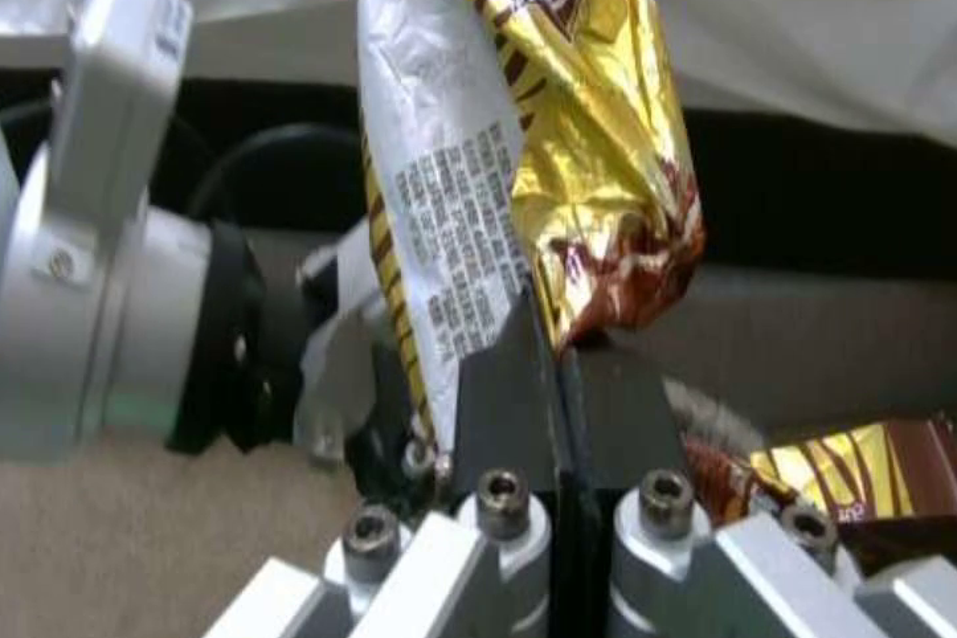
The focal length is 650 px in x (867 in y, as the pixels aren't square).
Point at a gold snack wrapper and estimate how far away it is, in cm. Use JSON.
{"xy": [520, 97], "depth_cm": 13.3}
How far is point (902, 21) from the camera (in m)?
0.499
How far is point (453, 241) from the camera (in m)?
0.135
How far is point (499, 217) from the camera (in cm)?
13.4
